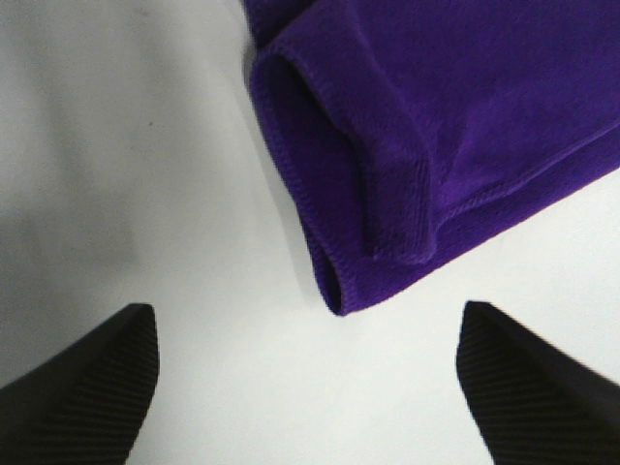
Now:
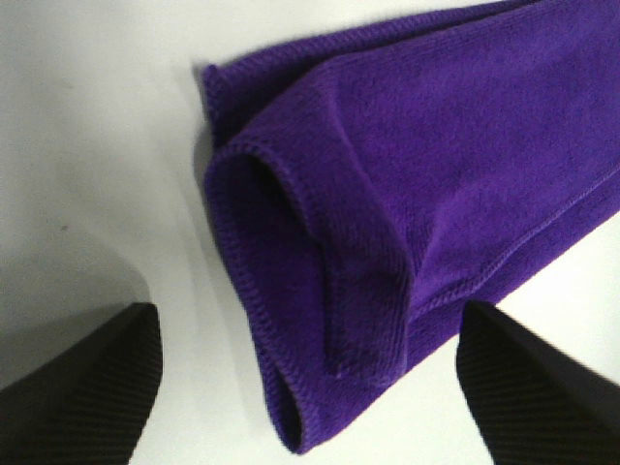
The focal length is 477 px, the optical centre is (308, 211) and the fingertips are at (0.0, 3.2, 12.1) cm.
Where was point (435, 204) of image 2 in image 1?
[465, 107]
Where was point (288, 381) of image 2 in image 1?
[328, 252]
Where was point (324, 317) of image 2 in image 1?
[361, 208]
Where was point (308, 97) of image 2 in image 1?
[328, 6]
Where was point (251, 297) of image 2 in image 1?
[295, 185]
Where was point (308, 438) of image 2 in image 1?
[346, 300]
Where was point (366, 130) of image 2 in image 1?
[394, 38]
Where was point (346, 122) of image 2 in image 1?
[368, 28]
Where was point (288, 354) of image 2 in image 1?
[328, 231]
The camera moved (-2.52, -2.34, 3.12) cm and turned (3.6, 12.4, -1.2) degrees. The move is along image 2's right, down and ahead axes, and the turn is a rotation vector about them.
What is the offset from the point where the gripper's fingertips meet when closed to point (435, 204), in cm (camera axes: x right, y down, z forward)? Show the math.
Match in image 1: (465, 107)
Lens distortion: small
Without the rotation = (465, 107) rotated by (-3.6, -12.4, 1.2) degrees = (357, 144)
Disparity in x = 357 - 435 = -78 px
Pixels from centre = 357 - 308 = 49 px
Depth = (focal length × move right - pixels from centre × move ahead) / disparity = (477 × (-2.52) - 49 × 3.12) / (-78) = (-1202.04 - 152.88) / (-78) = -1354.92 / (-78) = 17.4 cm
Right of the camera = (x - centre x) × depth / focal length = (435 - 308) × 17.4 / 477 = 4.6 cm
Down from the camera = (y - centre y) × depth / focal length = (204 - 211) × 17.4 / 477 = -0.3 cm
From the fingertips = (right, down, depth) - fingertips = (4.6, -0.3, 17.4) - (0.0, 3.2, 12.1) = (4.6, -3.5, 5.3) cm
Between the fingers? no
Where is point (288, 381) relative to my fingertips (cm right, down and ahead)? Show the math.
Match in image 1: (328, 252)
Lens distortion: small
Without the rotation = (328, 252) rotated by (-3.6, -12.4, 1.2) degrees = (222, 283)
Disparity in y = 283 - 381 = -98 px
Pixels from centre = 283 - 211 = 72 px
Depth = (focal length × move down - pixels from centre × move ahead) / disparity = (477 × (-2.34) - 72 × 3.12) / (-98) = (-1116.18 - 224.64) / (-98) = -1340.82 / (-98) = 13.7 cm
Right of the camera = (x - centre x) × depth / focal length = (288 - 308) × 13.7 / 477 = -0.6 cm
Down from the camera = (y - centre y) × depth / focal length = (381 - 211) × 13.7 / 477 = 4.9 cm
From the fingertips = (right, down, depth) - fingertips = (-0.6, 4.9, 13.7) - (0.0, 3.2, 12.1) = (-0.6, 1.7, 1.6) cm
Between the fingers? no
